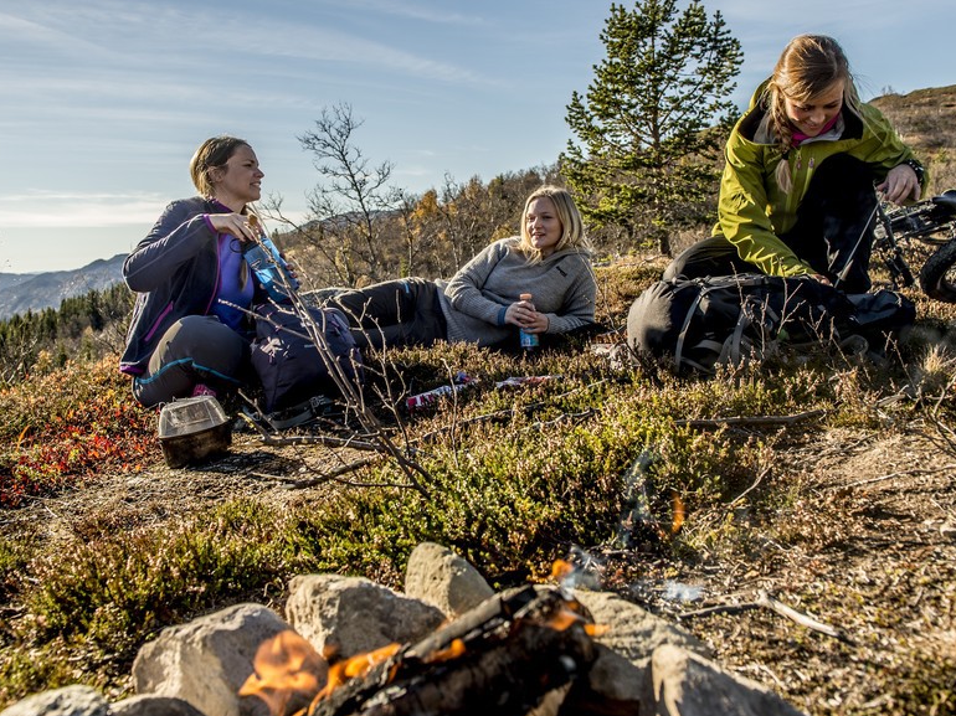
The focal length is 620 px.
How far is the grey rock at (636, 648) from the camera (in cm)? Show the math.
Edge pixels: (577, 590), (706, 654)
True size ≈ 35.5 cm
Size in pixels = √((706 - 577)² + (654 - 590)²) = 144 px
Distance from the camera = focal length × true size / size in pixels = 620 × 35.5 / 144 = 152.8 cm
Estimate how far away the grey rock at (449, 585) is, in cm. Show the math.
Edge pixels: (411, 552), (492, 596)
True size ≈ 26.9 cm
Size in pixels = √((492 - 411)² + (596 - 552)²) = 92 px
Distance from the camera = focal length × true size / size in pixels = 620 × 26.9 / 92 = 181.3 cm
